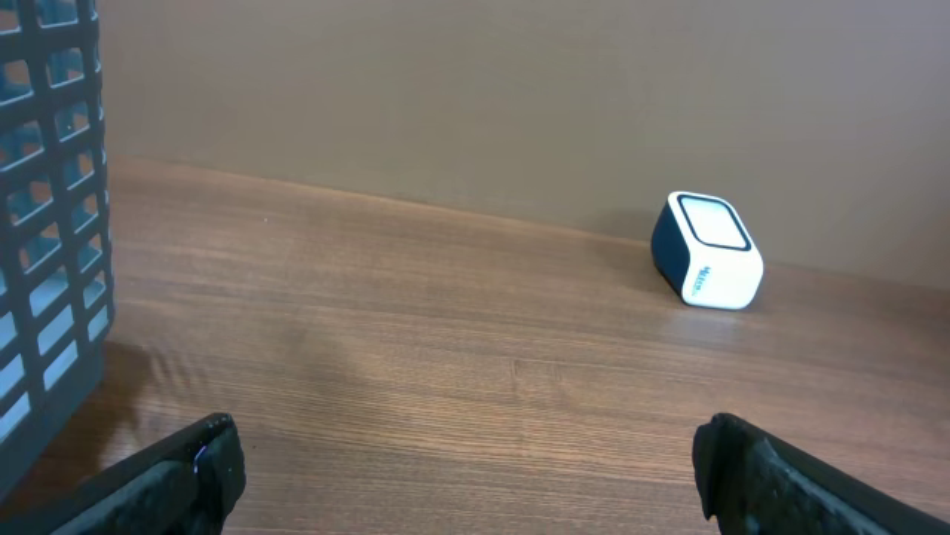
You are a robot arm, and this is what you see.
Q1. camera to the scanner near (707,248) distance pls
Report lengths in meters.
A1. 0.503 meters

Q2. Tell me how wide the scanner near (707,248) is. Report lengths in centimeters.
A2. 12.1 centimeters

